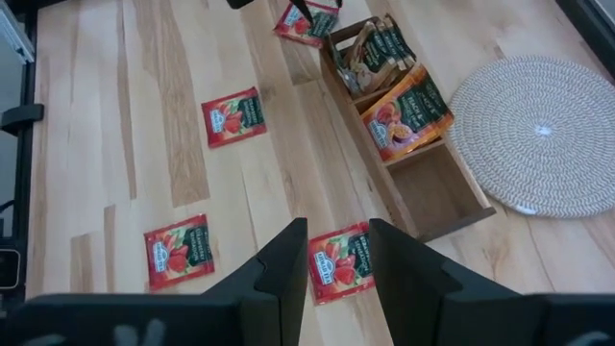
The round white woven disc located at (532, 105) on the left side of the tool? Answer yes or no. Answer: no
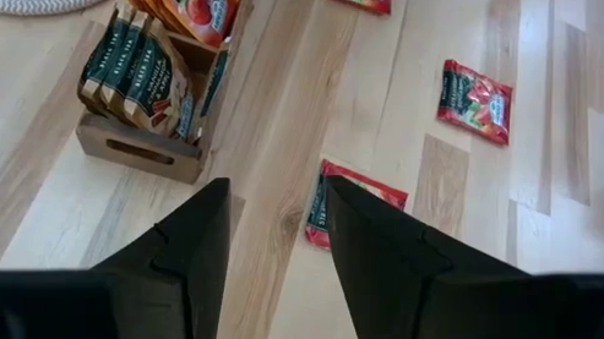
The red strawberry tea sachet located at (475, 100) on the left side of the tool? Answer yes or no. Answer: no
